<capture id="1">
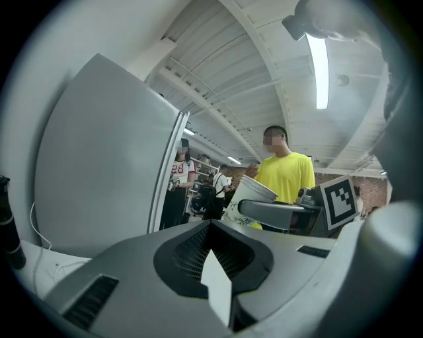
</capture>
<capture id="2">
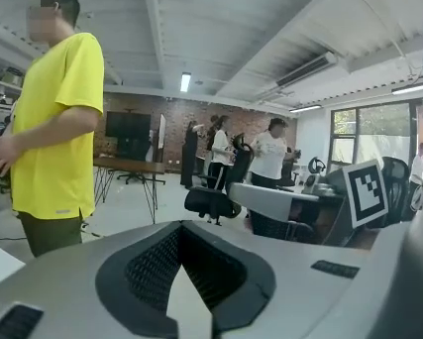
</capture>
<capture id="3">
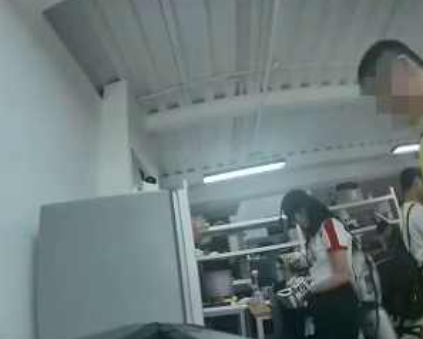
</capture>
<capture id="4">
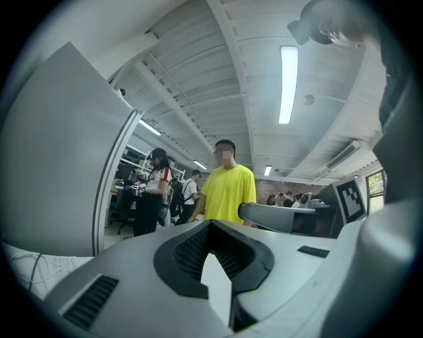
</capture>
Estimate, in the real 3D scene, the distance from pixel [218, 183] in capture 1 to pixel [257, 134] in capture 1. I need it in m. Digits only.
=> 1.96
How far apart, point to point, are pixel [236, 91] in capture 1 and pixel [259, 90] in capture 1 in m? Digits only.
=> 0.41
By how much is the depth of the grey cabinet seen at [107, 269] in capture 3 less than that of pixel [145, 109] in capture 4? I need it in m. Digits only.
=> 1.71
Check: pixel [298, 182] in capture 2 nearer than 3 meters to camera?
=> no
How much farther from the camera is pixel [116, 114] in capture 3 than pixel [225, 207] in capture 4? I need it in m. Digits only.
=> 0.79
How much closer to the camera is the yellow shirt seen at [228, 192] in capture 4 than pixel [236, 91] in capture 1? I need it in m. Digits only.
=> 0.72
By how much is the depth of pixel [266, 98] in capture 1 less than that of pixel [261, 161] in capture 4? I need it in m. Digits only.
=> 2.24
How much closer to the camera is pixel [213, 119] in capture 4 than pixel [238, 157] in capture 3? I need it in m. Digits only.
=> 1.30
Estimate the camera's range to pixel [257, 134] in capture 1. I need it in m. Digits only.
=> 2.87
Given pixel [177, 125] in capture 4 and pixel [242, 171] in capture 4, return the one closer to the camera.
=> pixel [242, 171] in capture 4
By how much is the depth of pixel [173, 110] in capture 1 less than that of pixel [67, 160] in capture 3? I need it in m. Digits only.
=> 0.58
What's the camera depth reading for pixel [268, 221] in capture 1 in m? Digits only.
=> 0.12
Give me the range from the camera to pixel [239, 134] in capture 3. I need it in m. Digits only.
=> 3.07
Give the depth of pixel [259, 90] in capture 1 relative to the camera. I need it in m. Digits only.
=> 1.45
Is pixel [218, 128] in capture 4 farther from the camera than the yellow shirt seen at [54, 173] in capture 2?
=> yes
